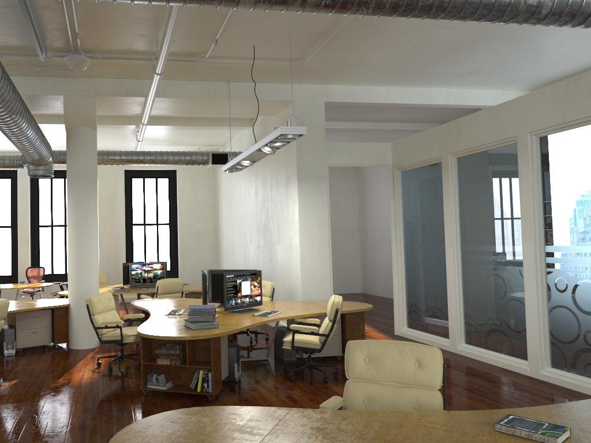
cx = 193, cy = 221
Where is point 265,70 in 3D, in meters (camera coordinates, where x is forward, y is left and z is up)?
(8.17, -1.15, 2.42)

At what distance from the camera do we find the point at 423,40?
708cm

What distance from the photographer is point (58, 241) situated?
21.4 m

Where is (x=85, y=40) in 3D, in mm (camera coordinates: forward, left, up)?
(6836, 1436, 2416)

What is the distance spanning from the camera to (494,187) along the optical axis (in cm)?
682

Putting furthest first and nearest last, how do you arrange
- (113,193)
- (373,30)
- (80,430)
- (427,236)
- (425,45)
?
(113,193), (427,236), (425,45), (373,30), (80,430)

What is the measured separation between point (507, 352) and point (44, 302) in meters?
6.98

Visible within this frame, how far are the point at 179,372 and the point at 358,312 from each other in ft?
9.34

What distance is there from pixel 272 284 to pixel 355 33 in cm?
421

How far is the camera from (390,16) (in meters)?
3.87

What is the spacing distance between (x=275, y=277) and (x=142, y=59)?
16.3 ft

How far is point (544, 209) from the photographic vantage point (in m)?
6.05

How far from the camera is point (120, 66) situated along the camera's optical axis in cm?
784

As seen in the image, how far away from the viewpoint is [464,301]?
24.4 ft

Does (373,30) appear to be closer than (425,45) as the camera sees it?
Yes

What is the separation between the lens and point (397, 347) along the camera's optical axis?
338 centimetres

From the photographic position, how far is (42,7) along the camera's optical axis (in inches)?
231

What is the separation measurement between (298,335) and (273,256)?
3873 mm

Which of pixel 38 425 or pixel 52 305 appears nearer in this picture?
pixel 38 425

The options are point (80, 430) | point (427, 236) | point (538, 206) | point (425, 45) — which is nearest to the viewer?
point (80, 430)

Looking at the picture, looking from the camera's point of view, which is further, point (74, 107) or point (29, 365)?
point (74, 107)

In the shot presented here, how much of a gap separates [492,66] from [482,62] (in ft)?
1.17

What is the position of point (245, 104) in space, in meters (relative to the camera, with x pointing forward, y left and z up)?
(9.08, -0.93, 2.07)
